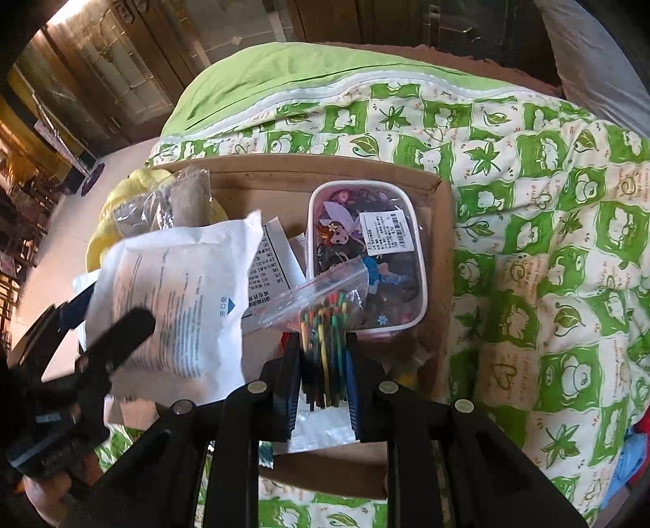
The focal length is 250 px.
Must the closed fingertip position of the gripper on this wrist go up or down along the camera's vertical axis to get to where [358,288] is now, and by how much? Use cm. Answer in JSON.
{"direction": "up", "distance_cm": 3.0}

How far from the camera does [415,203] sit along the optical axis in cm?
16.3

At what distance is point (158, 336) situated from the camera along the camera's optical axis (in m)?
0.117

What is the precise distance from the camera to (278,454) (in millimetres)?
133

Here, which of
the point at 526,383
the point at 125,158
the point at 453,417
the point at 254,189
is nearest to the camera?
the point at 453,417

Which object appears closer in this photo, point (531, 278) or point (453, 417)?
point (453, 417)

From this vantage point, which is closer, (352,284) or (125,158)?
(352,284)

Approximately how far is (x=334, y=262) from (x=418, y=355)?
7.1cm

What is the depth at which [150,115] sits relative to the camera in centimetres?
97.4

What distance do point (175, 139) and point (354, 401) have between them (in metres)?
0.362

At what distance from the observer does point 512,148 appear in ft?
0.379

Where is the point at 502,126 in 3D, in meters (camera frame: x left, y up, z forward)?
(-0.137, 0.112, 0.130)

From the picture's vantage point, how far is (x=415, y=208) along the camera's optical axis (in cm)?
16.3

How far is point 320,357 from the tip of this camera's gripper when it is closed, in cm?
2.5

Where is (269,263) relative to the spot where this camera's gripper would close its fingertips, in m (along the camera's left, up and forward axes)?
(0.034, 0.043, 0.025)

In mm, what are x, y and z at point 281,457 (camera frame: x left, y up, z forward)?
(27, -121, 131)

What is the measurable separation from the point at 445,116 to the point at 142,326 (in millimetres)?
257

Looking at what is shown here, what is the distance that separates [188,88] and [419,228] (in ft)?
1.224

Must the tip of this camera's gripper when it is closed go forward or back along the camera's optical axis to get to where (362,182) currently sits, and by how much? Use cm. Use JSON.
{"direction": "forward", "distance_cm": 2.2}

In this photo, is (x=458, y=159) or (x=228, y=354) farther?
(x=458, y=159)

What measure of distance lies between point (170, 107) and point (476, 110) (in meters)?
1.444

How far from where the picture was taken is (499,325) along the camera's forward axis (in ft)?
0.446

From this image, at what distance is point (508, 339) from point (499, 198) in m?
0.097

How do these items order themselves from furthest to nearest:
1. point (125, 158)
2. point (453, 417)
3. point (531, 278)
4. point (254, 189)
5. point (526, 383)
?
point (125, 158) > point (254, 189) > point (531, 278) > point (526, 383) > point (453, 417)

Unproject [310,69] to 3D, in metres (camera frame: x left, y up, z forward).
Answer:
(0.012, 0.205, 0.190)

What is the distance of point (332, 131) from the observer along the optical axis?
20.3 cm

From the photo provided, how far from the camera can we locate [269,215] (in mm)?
191
